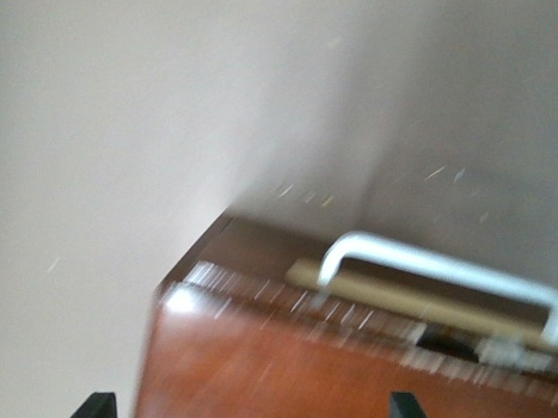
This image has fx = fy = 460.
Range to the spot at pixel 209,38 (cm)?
42.6cm
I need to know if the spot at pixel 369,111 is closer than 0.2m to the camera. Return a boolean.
False
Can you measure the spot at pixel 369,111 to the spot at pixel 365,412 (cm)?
27.0cm
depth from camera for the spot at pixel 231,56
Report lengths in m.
0.427m
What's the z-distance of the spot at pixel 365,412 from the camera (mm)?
258mm
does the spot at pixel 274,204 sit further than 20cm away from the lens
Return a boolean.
True
